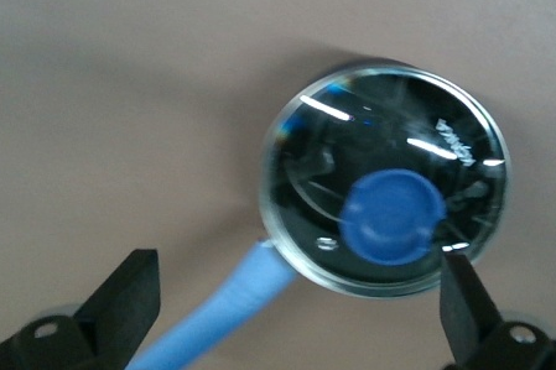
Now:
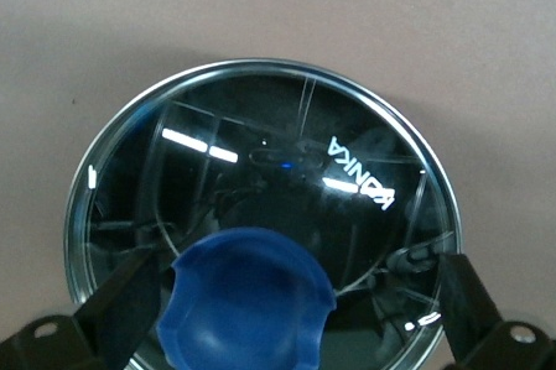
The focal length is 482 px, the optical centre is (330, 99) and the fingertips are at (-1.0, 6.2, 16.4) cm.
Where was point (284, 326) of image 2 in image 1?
[409, 225]
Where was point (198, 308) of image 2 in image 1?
[363, 212]
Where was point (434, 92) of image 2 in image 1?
[492, 88]
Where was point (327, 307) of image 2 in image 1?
[439, 220]
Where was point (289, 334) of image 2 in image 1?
[411, 230]
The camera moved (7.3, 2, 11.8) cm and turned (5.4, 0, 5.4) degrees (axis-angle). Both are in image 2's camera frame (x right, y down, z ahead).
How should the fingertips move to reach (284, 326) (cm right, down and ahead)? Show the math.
In image 1: (409, 225)
Lens distortion: small
Corrected for the turn = (409, 225) rotated by (-5.4, 0, -5.4) degrees = (425, 266)
Disparity in x = 425 − 284 = 141 px
Pixels from centre = 425 − 330 = 95 px
Depth = (focal length × move right − pixels from centre × move ahead) ÷ disparity = (482 × 7.3 − 95 × 11.8) ÷ 141 = (3518.6 − 1121) ÷ 141 = 2397.6 ÷ 141 = 17.0 cm
Right of the camera = (x − centre x) × depth ÷ focal length = (284 − 330) × 17.0 ÷ 482 = -1.6 cm
Down from the camera = (y − centre y) × depth ÷ focal length = (326 − 99) × 17.0 ÷ 482 = 8.0 cm
From the fingertips = (right, down, depth) − fingertips = (-1.6, 8.0, 17.0) − (-1.0, 6.2, 16.4) = (-0.6, 1.8, 0.6) cm
Would the fingertips close on that exact spot? no
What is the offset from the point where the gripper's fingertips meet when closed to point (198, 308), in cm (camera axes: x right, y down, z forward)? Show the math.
In image 1: (363, 212)
Lens distortion: small
Corrected for the turn = (363, 212) rotated by (-5.4, 0, -5.4) degrees = (377, 257)
Disparity in x = 377 − 198 = 179 px
Pixels from centre = 377 − 330 = 47 px
Depth = (focal length × move right − pixels from centre × move ahead) ÷ disparity = (482 × 7.3 − 47 × 11.8) ÷ 179 = (3518.6 − 554.6) ÷ 179 = 2964 ÷ 179 = 16.6 cm
Right of the camera = (x − centre x) × depth ÷ focal length = (198 − 330) × 16.6 ÷ 482 = -4.5 cm
Down from the camera = (y − centre y) × depth ÷ focal length = (308 − 99) × 16.6 ÷ 482 = 7.2 cm
From the fingertips = (right, down, depth) − fingertips = (-4.5, 7.2, 16.6) − (-1.0, 6.2, 16.4) = (-3.5, 1.0, 0.2) cm
Would the fingertips close on that exact spot? maybe
